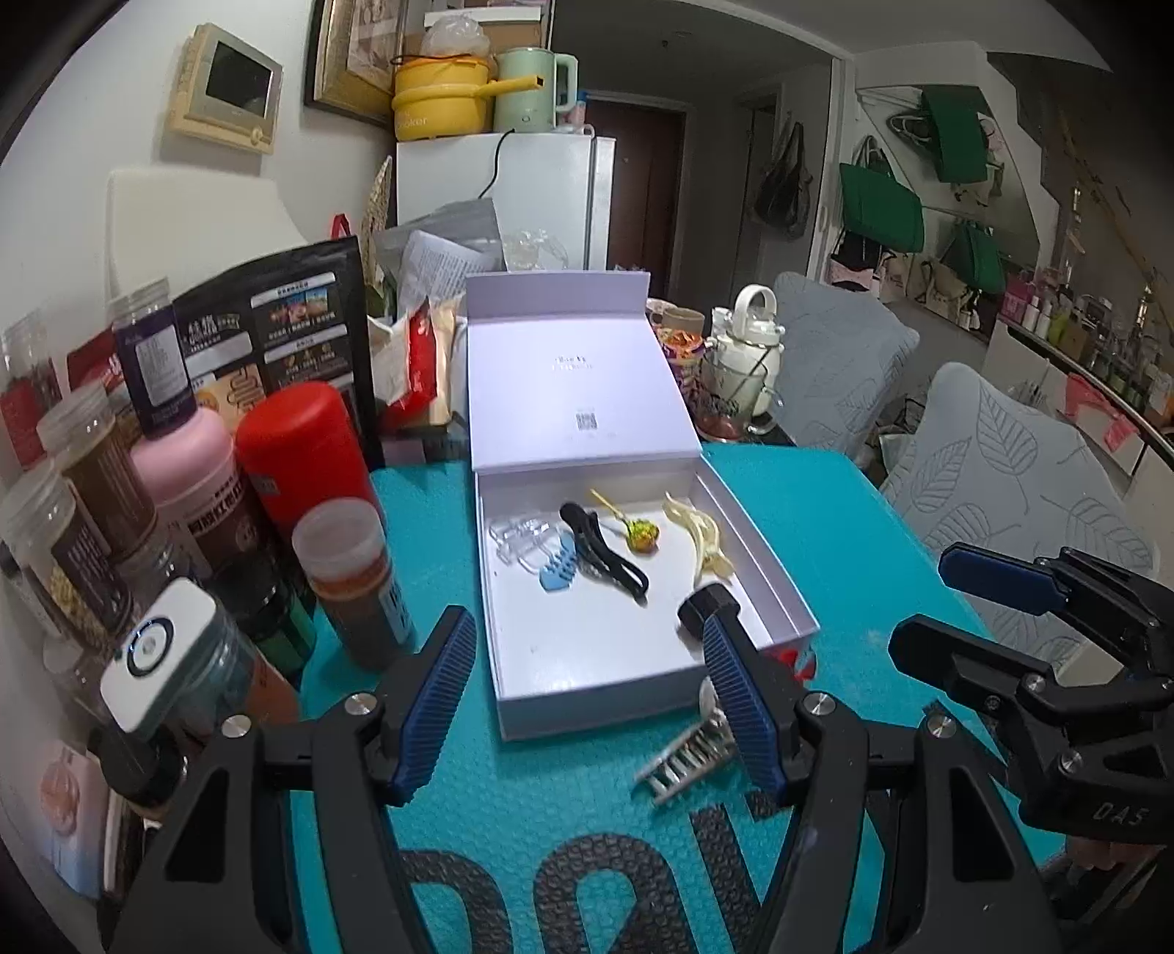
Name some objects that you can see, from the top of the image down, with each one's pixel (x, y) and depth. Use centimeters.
1. black pouch bag: [254, 329], 30.0 cm
2. white box: [572, 390], 45.2 cm
3. red jar: [299, 448], 28.2 cm
4. yellow lollipop: [642, 533], 39.1 cm
5. black hair clip: [591, 547], 37.6 cm
6. blue hair clip: [560, 569], 37.2 cm
7. brown spice jar: [362, 610], 24.9 cm

